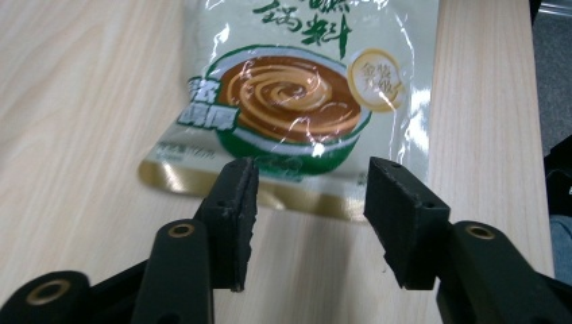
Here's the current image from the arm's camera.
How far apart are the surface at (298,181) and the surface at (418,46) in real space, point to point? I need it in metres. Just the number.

0.099

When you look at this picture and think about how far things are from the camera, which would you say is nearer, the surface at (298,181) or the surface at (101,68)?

surface at (298,181)

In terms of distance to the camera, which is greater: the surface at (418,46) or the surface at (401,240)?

surface at (418,46)

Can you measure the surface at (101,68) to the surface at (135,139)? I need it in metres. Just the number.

0.049

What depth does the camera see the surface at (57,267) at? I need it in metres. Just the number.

0.120

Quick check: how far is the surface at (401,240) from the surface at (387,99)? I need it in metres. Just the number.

0.081

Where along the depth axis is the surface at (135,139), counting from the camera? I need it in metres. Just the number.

0.140

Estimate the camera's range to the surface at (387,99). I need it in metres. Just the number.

0.136

